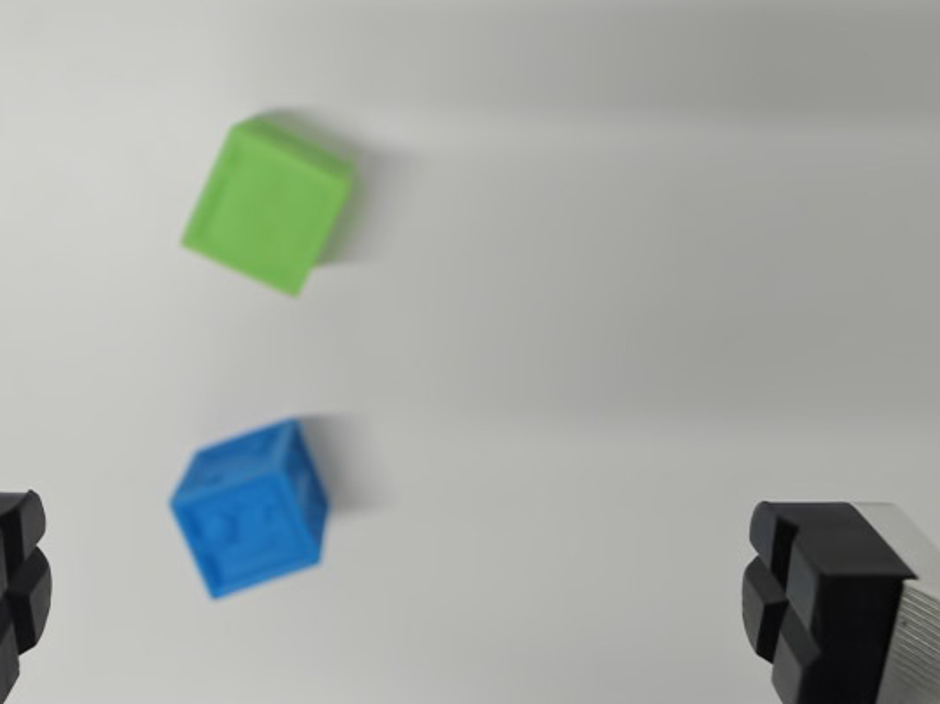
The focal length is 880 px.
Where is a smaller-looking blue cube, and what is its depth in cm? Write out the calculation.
Position in the image: (248, 502)
Endpoints: (227, 440), (275, 577)
Span in the image = √((275 − 227)² + (577 − 440)²) = 145 px
Physical span ≈ 7.1 cm
Depth = focal length × physical span ÷ span in the image = 880 × 7.1 ÷ 145 = 43.1 cm
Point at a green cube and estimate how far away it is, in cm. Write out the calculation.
Position in the image: (275, 193)
Endpoints: (211, 176), (331, 232)
Span in the image = √((331 − 211)² + (232 − 176)²) = 132 px
Physical span ≈ 5.3 cm
Depth = focal length × physical span ÷ span in the image = 880 × 5.3 ÷ 132 = 35.3 cm
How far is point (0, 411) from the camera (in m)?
0.437
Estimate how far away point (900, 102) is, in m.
0.410
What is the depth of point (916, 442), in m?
0.452
